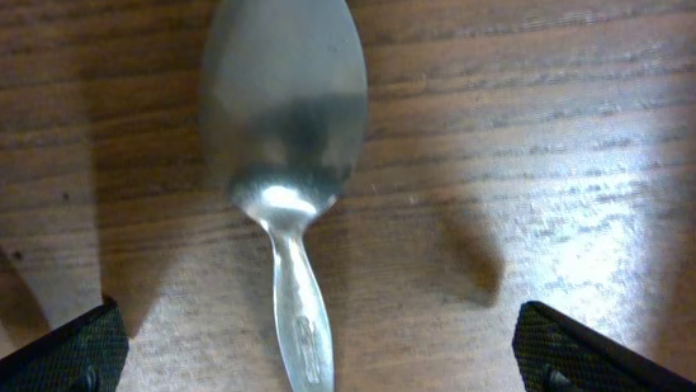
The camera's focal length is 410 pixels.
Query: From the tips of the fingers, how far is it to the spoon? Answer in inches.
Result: around 2.2 inches
